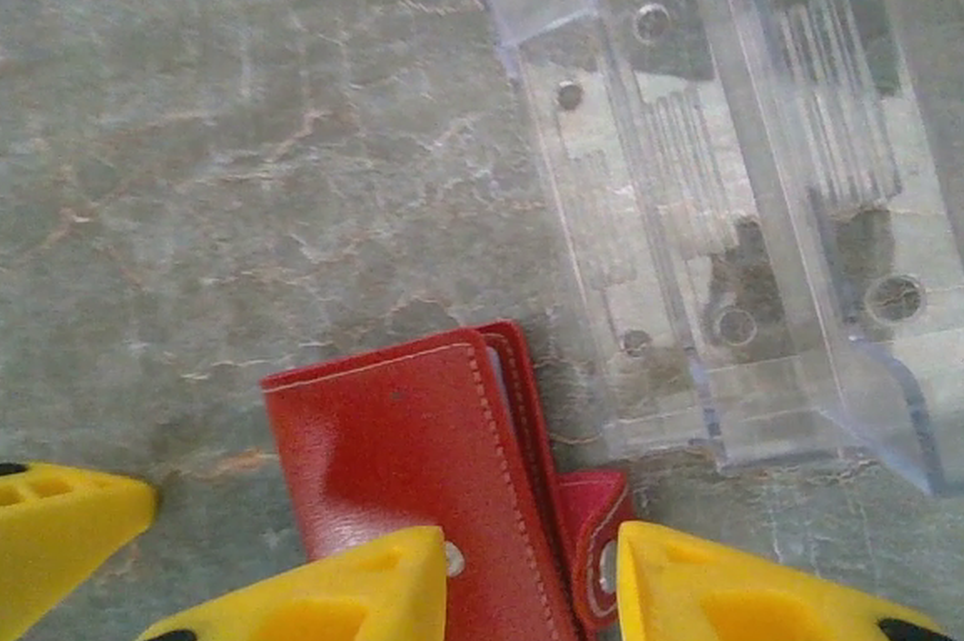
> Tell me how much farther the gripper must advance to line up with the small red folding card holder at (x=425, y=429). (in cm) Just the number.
5.7
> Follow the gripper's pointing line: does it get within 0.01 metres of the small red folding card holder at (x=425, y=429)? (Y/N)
N
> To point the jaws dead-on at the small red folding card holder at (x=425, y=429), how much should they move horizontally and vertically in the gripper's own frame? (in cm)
2.4 to the left; 2.1 down
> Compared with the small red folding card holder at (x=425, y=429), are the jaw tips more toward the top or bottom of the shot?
bottom
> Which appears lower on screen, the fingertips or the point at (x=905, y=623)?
the point at (x=905, y=623)
